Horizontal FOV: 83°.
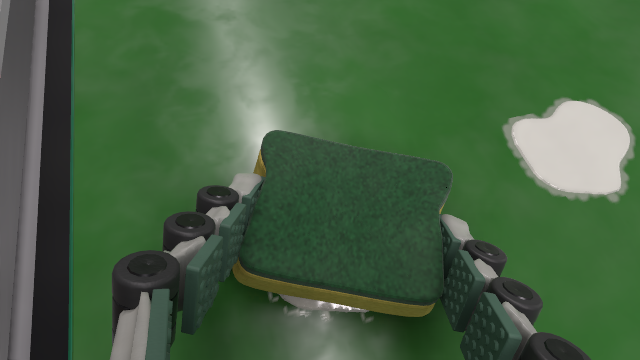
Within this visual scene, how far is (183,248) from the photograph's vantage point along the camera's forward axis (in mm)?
99

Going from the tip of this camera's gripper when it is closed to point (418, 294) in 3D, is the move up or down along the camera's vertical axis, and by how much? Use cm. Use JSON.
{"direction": "down", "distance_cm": 2.0}

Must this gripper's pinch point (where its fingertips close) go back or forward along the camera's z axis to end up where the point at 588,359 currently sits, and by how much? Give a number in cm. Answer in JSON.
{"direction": "back", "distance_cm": 6.1}

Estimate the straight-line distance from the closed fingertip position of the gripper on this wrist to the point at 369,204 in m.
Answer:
0.016

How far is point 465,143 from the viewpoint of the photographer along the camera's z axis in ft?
0.707

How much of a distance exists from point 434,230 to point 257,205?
7.1 cm

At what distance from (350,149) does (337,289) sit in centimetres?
6.3

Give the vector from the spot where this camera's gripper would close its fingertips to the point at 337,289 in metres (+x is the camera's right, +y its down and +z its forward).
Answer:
(-0.004, 0.020, -0.011)

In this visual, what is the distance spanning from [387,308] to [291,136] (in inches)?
3.32

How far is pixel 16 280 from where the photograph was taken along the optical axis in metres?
0.194

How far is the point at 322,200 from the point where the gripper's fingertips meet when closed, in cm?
1.7

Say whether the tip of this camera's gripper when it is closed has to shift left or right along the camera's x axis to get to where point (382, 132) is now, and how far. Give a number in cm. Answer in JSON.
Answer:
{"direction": "right", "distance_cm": 2.6}

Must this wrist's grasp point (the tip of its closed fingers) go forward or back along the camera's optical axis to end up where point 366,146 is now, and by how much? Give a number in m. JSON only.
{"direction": "forward", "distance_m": 0.059}

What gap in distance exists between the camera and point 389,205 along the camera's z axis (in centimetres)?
15.3

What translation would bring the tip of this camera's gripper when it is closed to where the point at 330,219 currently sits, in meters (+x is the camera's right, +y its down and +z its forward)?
(-0.006, -0.006, 0.000)

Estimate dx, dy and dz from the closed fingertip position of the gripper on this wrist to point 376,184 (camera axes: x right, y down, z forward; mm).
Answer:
(14, -20, 10)

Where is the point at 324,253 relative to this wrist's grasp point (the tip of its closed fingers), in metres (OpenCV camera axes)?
(-0.009, 0.007, -0.008)

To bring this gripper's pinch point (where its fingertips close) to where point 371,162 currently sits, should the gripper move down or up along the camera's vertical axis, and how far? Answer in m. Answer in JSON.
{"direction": "up", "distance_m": 0.030}

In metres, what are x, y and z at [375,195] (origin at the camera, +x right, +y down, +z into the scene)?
(0.024, 0.007, 0.155)

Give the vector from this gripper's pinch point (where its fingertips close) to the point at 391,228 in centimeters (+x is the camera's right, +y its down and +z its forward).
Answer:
(1.9, -0.2, -0.1)
